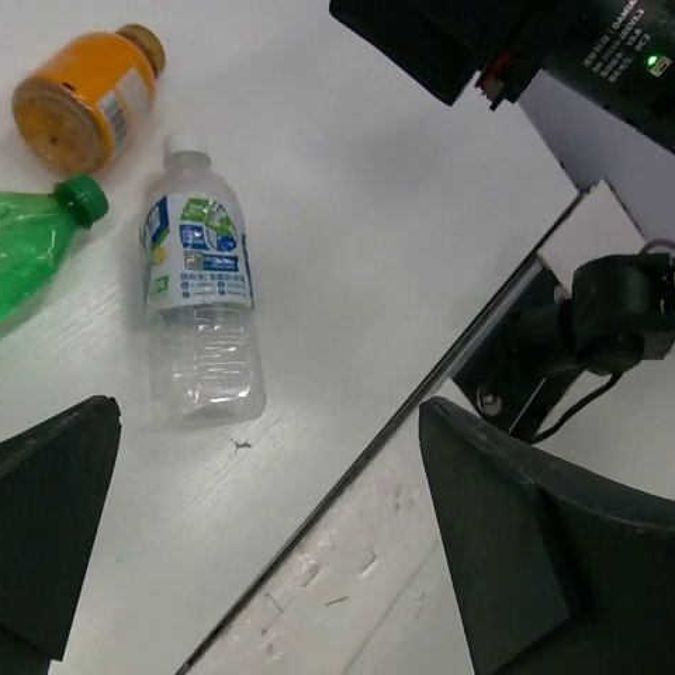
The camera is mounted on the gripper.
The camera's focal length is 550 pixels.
[request] right or left: the orange bottle at 79,106 position relative to gripper in the photo? Return JSON.
[reply] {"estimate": "left"}
[request] fingertips past the orange bottle at 79,106 after moving the gripper 120 millimeters forward? Return JSON.
[reply] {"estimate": false}
